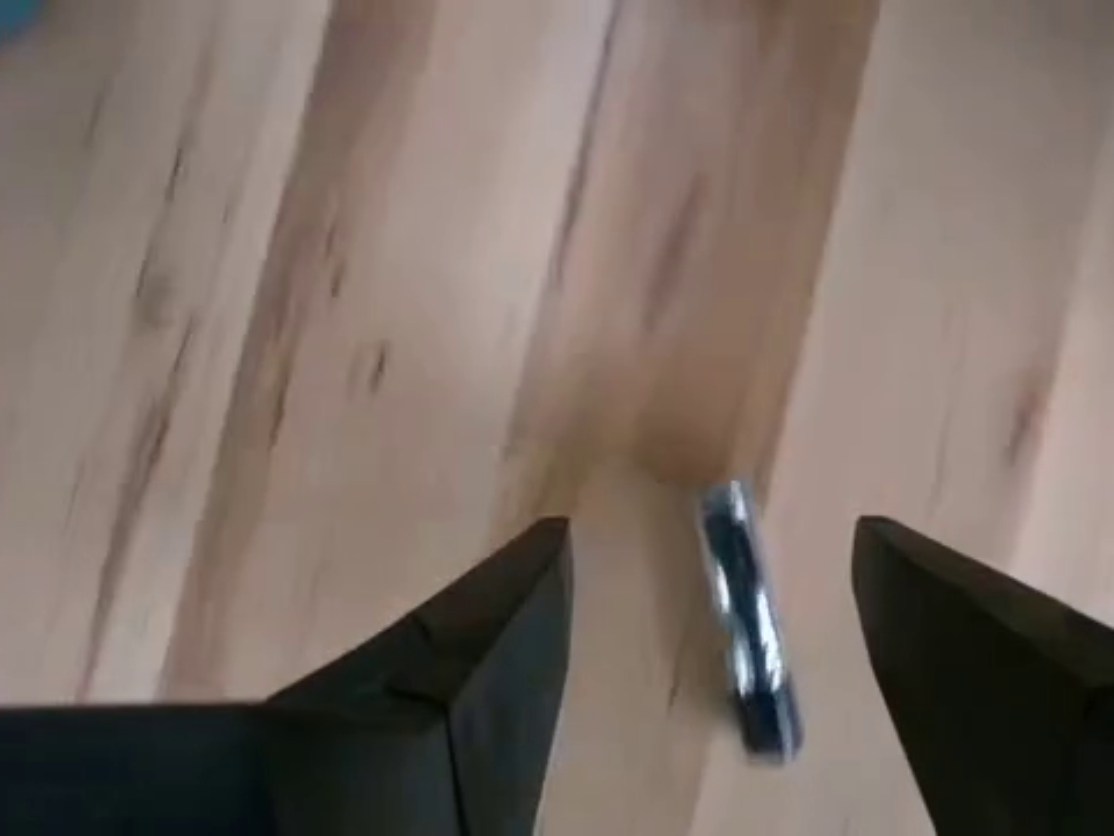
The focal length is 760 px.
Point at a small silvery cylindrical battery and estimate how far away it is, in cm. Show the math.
Position in the image: (746, 621)
Edge pixels: (717, 486), (778, 763)
Apparent size = √((778 − 717)² + (763 − 486)²) = 284 px
Physical size ≈ 4.7 cm
Distance from the camera = focal length × physical size ÷ apparent size = 760 × 4.7 ÷ 284 = 12.6 cm
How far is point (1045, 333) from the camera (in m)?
0.129
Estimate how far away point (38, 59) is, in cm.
12.0
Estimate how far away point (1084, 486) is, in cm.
12.9
